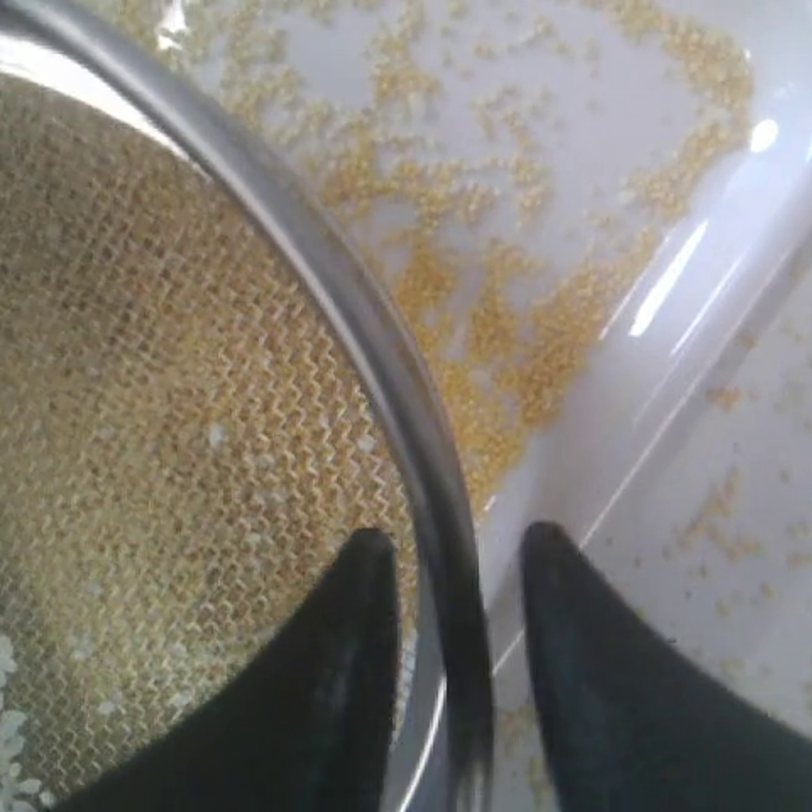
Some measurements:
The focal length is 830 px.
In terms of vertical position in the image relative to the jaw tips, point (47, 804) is further down.
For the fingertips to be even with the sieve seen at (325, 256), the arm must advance 3.3 cm.
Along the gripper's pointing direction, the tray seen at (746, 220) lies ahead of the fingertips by 3.6 cm.
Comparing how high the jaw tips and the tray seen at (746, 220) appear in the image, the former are lower.
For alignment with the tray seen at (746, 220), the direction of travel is right.
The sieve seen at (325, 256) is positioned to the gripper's left.
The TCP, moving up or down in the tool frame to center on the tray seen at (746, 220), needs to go 4.9 cm up.
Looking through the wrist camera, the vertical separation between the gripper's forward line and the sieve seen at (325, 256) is 4.4 cm up.
